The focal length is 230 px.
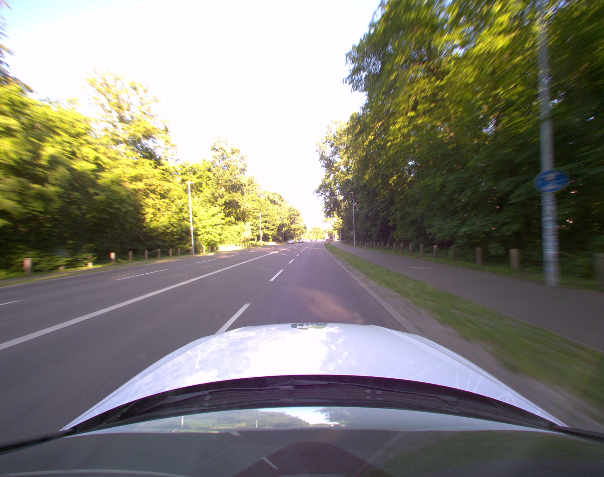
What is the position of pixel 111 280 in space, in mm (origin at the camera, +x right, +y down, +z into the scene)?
(-7708, 1693, 8943)

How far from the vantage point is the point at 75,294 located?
6.49m

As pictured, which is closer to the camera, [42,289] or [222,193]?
[42,289]

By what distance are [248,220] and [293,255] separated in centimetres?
4215

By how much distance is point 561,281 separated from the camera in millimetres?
6305

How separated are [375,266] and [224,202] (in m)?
37.6

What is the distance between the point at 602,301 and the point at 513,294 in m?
1.38

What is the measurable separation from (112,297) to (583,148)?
11.8m

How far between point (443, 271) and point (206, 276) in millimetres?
9838

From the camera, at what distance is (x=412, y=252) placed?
16247mm

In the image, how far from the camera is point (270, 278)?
351 inches

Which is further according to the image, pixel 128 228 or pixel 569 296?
pixel 128 228

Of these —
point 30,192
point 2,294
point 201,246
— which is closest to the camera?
point 2,294

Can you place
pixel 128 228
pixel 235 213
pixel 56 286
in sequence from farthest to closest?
pixel 235 213
pixel 128 228
pixel 56 286

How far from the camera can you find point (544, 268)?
302 inches

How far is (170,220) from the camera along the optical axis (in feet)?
71.8

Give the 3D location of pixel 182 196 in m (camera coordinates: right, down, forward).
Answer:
(-15.09, -4.89, 27.64)

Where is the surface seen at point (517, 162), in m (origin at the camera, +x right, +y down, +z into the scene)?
(6.78, -2.36, 7.26)

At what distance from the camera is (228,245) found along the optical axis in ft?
129

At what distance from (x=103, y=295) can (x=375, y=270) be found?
9536mm

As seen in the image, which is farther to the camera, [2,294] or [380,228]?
[380,228]

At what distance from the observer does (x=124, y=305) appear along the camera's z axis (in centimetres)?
538

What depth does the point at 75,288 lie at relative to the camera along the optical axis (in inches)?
289
